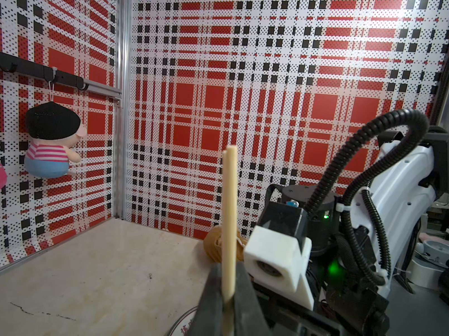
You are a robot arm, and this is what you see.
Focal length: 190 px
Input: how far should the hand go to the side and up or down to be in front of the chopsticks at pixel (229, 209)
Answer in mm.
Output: right 1 mm / up 44 mm
